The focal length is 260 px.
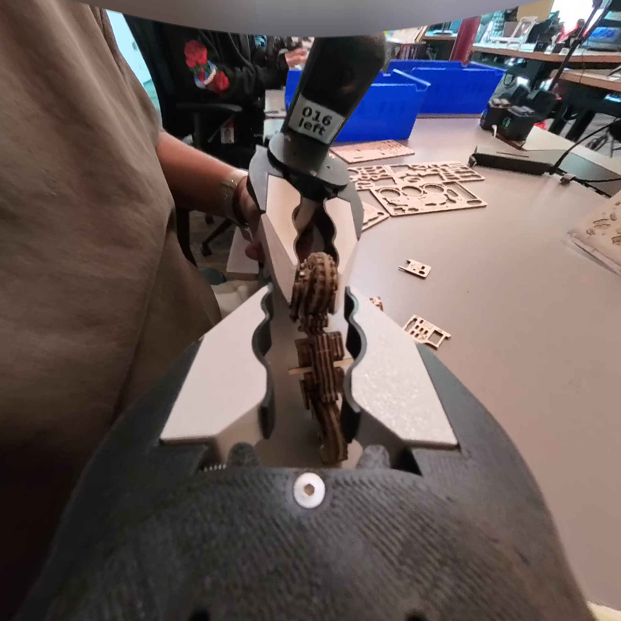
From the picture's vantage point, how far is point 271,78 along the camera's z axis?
0.993 meters

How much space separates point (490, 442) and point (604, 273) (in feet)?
1.317

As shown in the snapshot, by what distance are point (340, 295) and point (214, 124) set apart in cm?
119.4

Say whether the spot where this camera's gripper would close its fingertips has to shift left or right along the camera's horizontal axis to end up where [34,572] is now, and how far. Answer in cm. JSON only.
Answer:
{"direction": "left", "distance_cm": 11.5}

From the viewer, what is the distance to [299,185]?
211 mm

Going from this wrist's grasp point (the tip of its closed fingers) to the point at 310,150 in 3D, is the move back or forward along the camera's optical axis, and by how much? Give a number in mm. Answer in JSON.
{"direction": "forward", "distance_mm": 69}

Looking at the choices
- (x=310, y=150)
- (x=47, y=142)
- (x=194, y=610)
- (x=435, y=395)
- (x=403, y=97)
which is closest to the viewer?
(x=194, y=610)

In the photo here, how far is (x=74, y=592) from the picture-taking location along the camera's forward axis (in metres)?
0.039

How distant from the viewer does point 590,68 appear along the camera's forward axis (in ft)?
5.488

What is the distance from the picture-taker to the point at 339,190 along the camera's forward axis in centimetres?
21.8

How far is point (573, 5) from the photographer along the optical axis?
2.280 m

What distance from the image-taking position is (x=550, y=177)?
50.0cm

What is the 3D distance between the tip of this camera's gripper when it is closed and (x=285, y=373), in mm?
94

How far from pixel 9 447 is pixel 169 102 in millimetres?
1303

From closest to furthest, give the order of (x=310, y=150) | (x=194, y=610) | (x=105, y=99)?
(x=194, y=610), (x=105, y=99), (x=310, y=150)

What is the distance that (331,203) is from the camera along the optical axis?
20.4cm

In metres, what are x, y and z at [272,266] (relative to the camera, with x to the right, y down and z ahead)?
(-0.024, -0.027, 0.164)

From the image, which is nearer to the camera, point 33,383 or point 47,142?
point 33,383

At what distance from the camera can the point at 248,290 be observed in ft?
1.302

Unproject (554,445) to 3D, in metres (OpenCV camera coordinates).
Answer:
(0.171, 0.094, 0.183)

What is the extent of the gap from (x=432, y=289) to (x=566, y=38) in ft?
9.205

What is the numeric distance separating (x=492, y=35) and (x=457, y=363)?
465.0cm

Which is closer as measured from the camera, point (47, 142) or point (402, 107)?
point (47, 142)

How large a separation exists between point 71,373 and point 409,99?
72.9cm

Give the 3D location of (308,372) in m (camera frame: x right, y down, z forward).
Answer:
(-0.001, 0.035, 0.149)

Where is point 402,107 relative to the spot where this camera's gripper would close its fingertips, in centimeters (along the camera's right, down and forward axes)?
(20.2, -43.1, 41.8)

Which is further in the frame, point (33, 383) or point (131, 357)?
point (131, 357)
